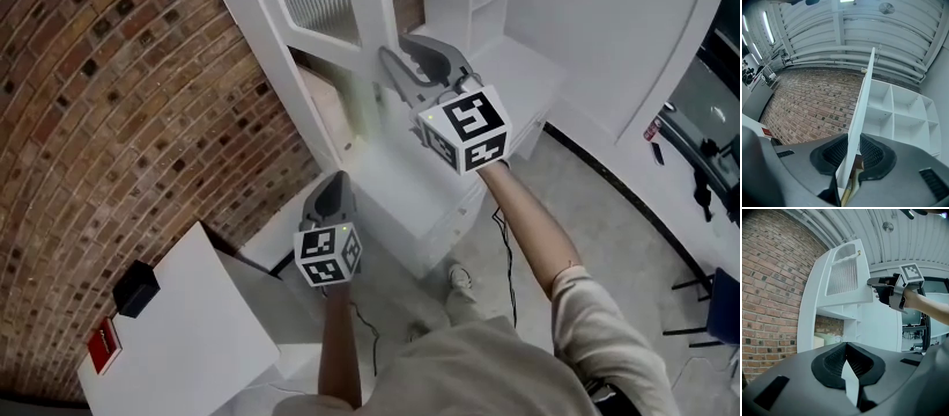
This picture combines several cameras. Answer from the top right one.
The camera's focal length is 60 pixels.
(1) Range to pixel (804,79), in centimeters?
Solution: 123.6
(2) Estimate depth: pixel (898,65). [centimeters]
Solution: 74.8
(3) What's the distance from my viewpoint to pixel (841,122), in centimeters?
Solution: 71.5
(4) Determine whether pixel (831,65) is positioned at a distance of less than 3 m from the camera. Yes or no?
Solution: yes
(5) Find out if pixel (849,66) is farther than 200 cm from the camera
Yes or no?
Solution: no
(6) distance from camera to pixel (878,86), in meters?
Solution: 0.600
